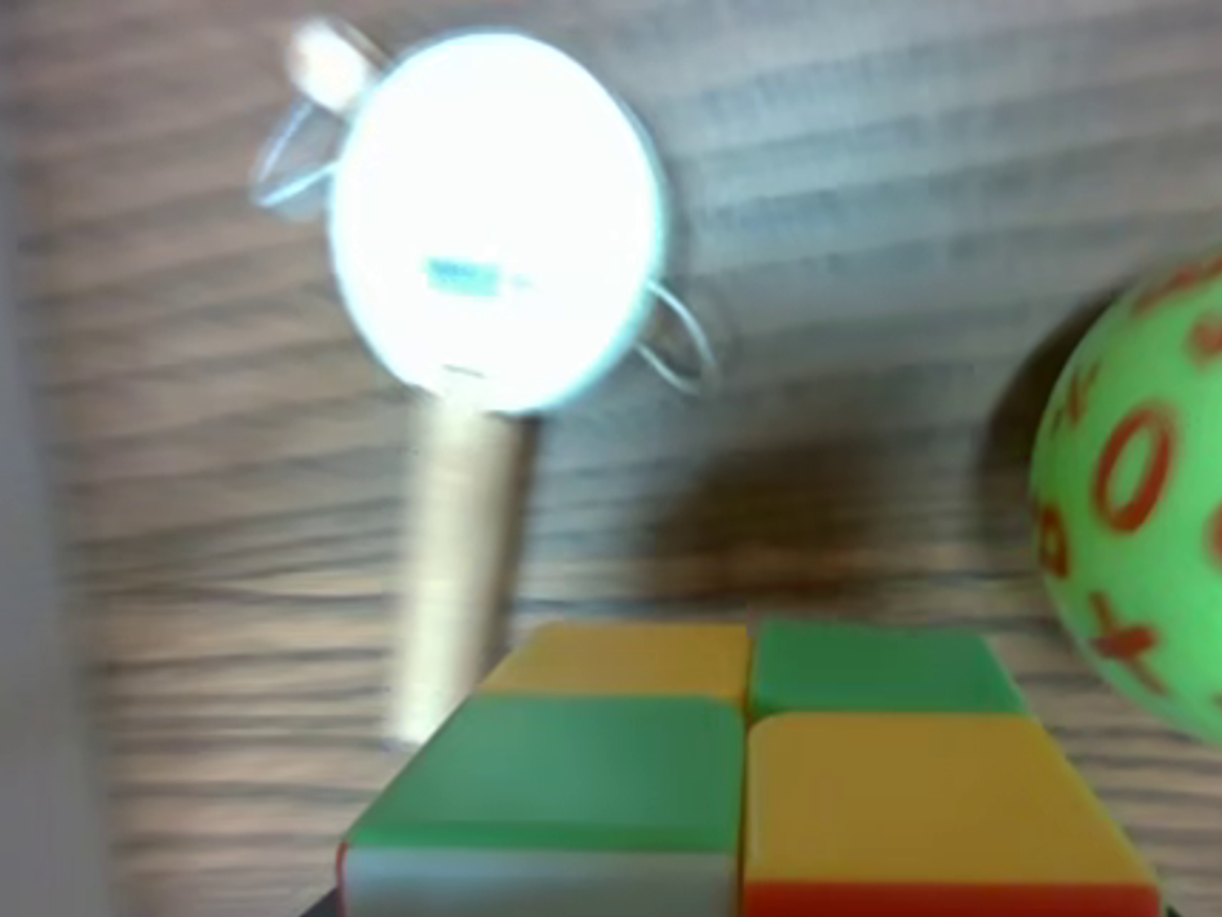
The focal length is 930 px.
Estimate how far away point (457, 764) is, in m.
0.071
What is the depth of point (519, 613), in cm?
15.1
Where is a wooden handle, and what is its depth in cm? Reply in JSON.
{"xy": [471, 445], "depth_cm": 13.2}
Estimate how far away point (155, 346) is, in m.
0.145
